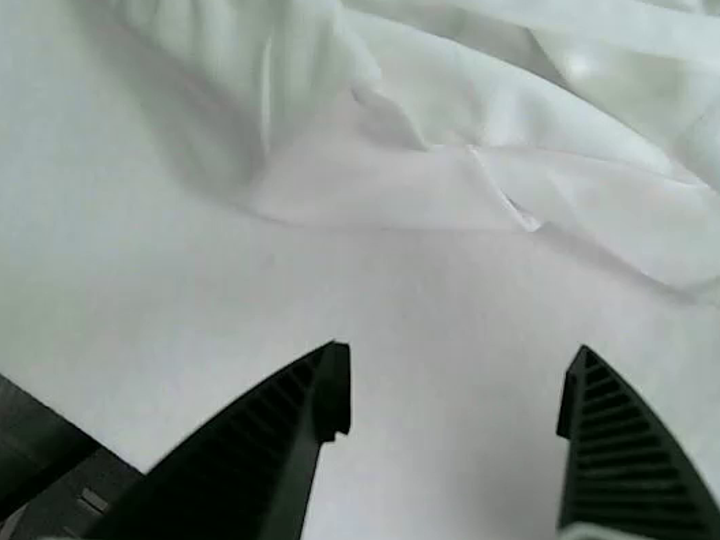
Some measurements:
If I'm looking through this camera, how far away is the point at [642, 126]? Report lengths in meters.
0.175 m.
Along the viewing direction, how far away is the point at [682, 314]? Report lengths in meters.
0.212 m.
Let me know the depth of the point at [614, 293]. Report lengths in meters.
0.215 m.
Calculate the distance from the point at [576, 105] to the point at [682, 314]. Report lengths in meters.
0.089 m.
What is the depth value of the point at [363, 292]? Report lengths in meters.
0.233 m.
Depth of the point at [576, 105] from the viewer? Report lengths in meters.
0.173 m.
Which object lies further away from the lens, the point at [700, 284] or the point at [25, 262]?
The point at [25, 262].
